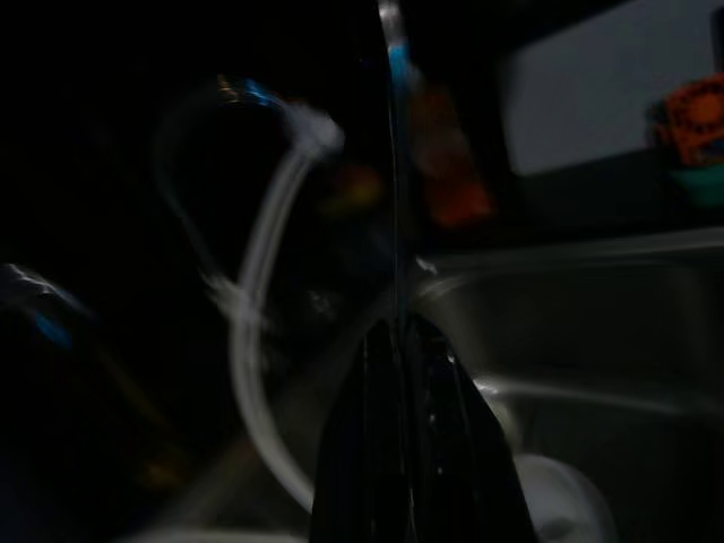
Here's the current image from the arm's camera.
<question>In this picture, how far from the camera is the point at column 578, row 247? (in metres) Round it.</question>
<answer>0.49 metres</answer>
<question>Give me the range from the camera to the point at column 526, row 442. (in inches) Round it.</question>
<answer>20 inches</answer>
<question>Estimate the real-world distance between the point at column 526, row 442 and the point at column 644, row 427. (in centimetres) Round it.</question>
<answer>12 centimetres</answer>
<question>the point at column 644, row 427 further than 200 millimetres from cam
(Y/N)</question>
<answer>Y</answer>
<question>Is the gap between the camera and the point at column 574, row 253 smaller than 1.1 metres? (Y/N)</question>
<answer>Y</answer>
